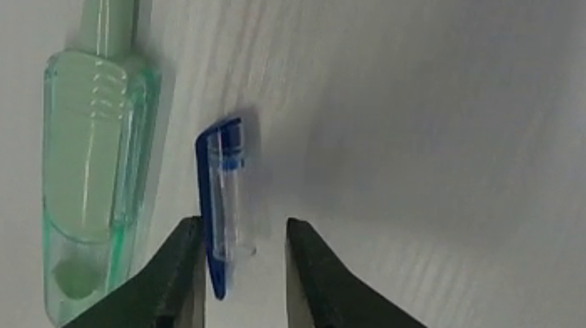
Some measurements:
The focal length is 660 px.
Input: Which way should a virtual pan shift the view, left or right, so that the pale green pen located at column 102, row 91 drifts toward the centre?
(a) left
(b) right
Output: (a) left
Input: The gripper is over the blue pen located at column 221, row 144 and must go to the pale green pen located at column 102, row 91. Which way across the image should it move, left or right?
(a) left
(b) right
Output: (a) left
